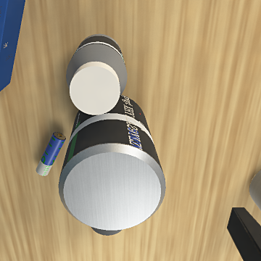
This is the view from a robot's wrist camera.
[request] What distance separates the can at (112, 169) from the camera? Report lengths in centimetres.
[reply] 17.4 centimeters
[request] Does the bottle at (96, 75) sit beyond the 9 centimeters mark from the camera? (yes/no)
[reply] Yes
[request] what is distance of the surface at (156, 115) to the camera
Report lengths in centimetres.
[reply] 28.1 centimeters
[request] How far away does the surface at (95, 256) sit from the point where this was shot? Report lengths in centimetres.
[reply] 36.5 centimeters
[request] depth of the surface at (169, 204)
Report lengths in centimetres.
[reply] 33.3 centimeters
[request] Who's closer to the camera, the surface at (228, 16) or the surface at (167, 148)?
[reply] The surface at (228, 16)
[request] Judging from the image, how far is the can at (112, 169) from the bottle at (96, 75)? Report lengths in centimetres.
[reply] 6.1 centimeters
[request] Checking: how far is the battery at (50, 153) from my camera right now? Report lengths in centimetres.
[reply] 27.5 centimeters
